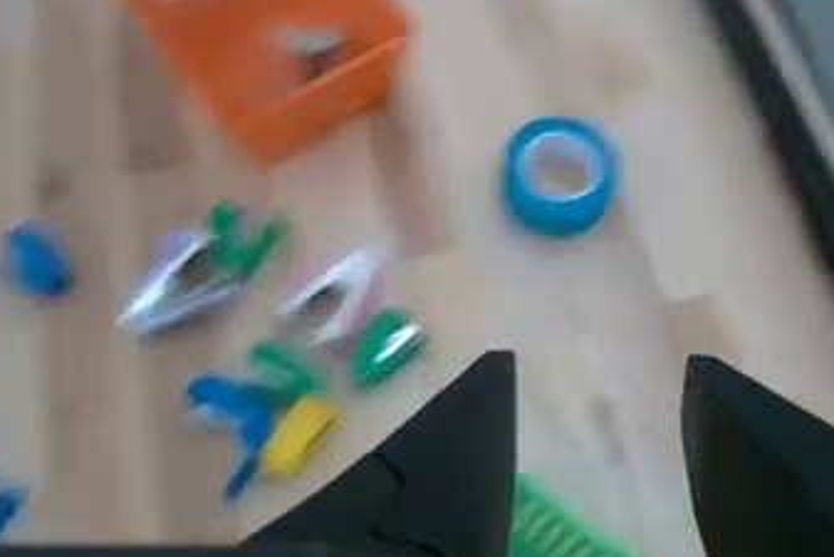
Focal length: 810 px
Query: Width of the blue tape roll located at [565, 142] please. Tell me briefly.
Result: Looks like 5.8 cm.
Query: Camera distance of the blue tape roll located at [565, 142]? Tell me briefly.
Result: 43.5 cm, roughly.
